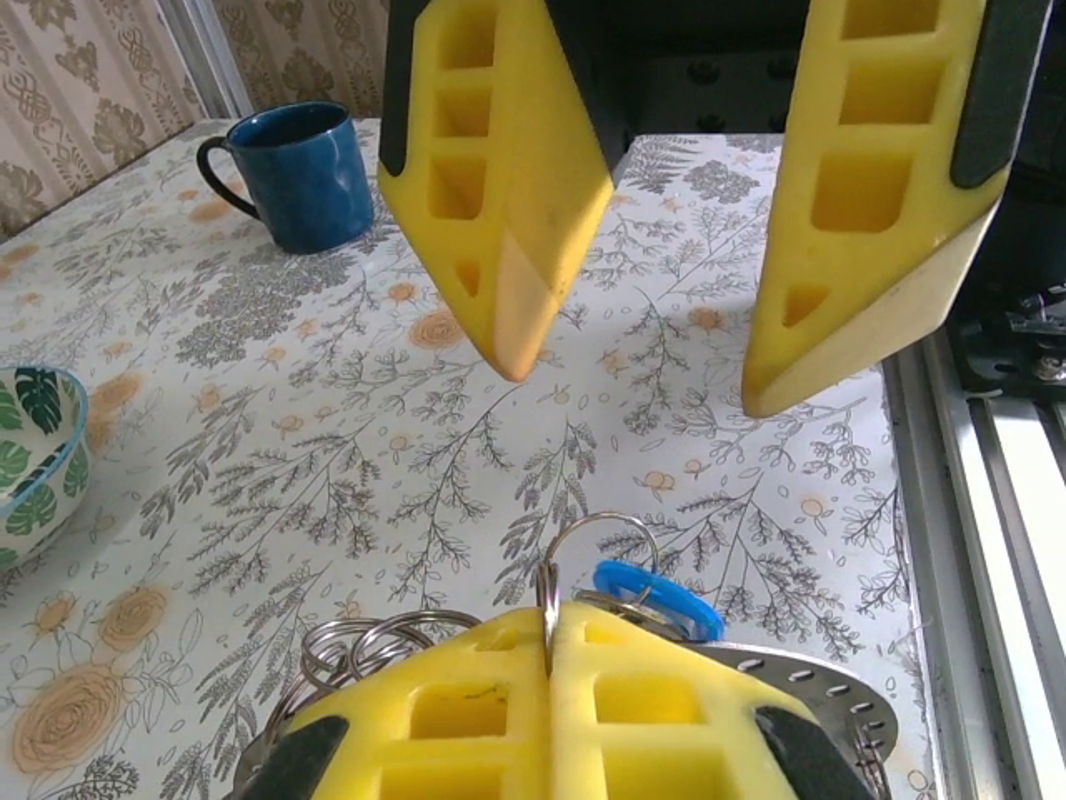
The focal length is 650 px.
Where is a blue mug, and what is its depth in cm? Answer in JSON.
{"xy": [293, 150], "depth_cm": 43.4}
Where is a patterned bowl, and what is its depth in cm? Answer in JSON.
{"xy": [42, 399], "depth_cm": 32.8}
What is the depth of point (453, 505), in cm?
30.6
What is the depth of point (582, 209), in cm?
13.0
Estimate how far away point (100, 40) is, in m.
0.65
